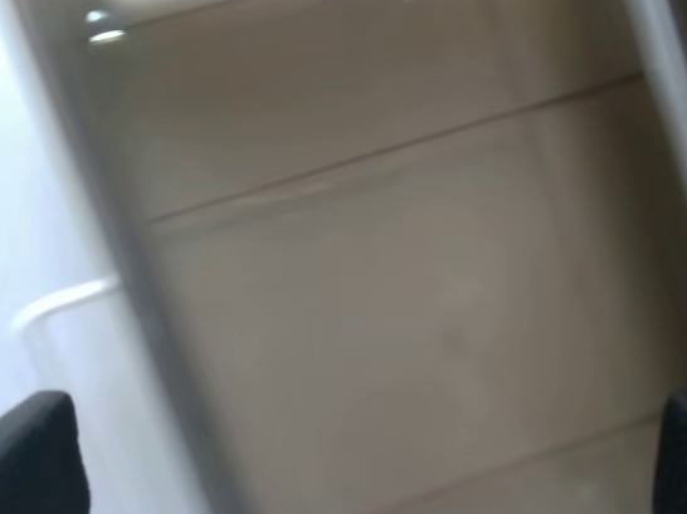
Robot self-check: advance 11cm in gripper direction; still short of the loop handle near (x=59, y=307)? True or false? True.
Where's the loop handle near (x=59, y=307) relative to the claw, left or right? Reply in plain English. With the gripper as reference, the loop handle near (x=59, y=307) sits to the left.
